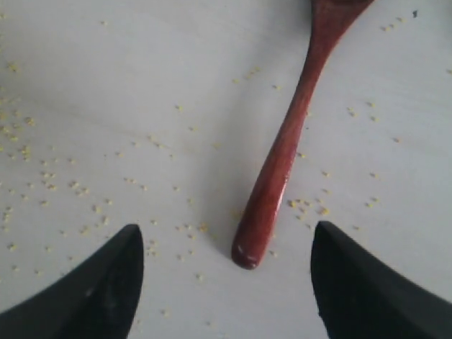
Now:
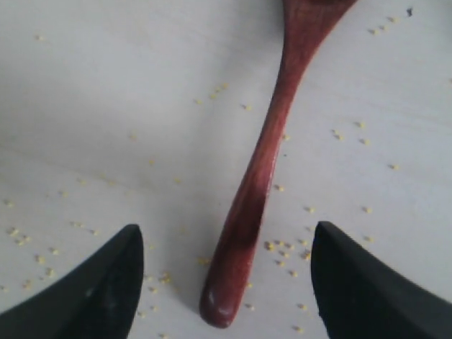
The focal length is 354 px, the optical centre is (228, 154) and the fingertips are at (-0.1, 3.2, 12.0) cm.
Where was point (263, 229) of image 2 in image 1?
[286, 191]
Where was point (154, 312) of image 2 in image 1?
[192, 255]
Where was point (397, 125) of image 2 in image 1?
[402, 106]
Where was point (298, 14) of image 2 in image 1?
[323, 11]
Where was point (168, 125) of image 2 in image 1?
[209, 100]
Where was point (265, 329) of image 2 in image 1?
[285, 272]
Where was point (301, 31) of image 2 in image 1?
[326, 25]
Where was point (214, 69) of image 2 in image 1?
[250, 55]
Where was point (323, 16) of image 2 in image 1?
[344, 14]
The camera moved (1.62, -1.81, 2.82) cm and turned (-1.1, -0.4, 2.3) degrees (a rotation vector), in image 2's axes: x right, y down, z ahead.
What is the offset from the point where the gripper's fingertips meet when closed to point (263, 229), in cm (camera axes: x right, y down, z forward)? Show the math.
In image 1: (286, 191)
Lens distortion: small
Corrected for the turn = (286, 191) rotated by (1.1, 0.4, -2.3) degrees = (290, 182)
Parallax in y = 182 - 229 = -47 px
Pixels from centre = 182 - 154 = 28 px
Depth = (focal length × move down - pixels from centre × move ahead) / parallax = (354 × (-1.81) - 28 × 2.82) / (-47) = (-640.74 - 78.96) / (-47) = -719.7 / (-47) = 15.3 cm
Right of the camera = (x - centre x) × depth / focal length = (263 - 228) × 15.3 / 354 = 1.5 cm
Down from the camera = (y - centre y) × depth / focal length = (229 - 154) × 15.3 / 354 = 3.2 cm
From the fingertips = (right, down, depth) - fingertips = (1.5, 3.2, 15.3) - (-0.1, 3.2, 12.0) = (1.6, 0.0, 3.3) cm
Between the fingers? no
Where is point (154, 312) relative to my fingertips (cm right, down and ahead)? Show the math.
In image 1: (192, 255)
Lens distortion: small
Corrected for the turn = (192, 255) rotated by (1.1, 0.4, -2.3) degrees = (199, 249)
Parallax in y = 249 - 312 = -63 px
Pixels from centre = 249 - 154 = 95 px
Depth = (focal length × move down - pixels from centre × move ahead) / parallax = (354 × (-1.81) - 95 × 2.82) / (-63) = (-640.74 - 267.9) / (-63) = -908.64 / (-63) = 14.4 cm
Right of the camera = (x - centre x) × depth / focal length = (154 - 228) × 14.4 / 354 = -3.0 cm
Down from the camera = (y - centre y) × depth / focal length = (312 - 154) × 14.4 / 354 = 6.4 cm
From the fingertips = (right, down, depth) - fingertips = (-3.0, 6.4, 14.4) - (-0.1, 3.2, 12.0) = (-2.9, 3.2, 2.4) cm
Between the fingers? no
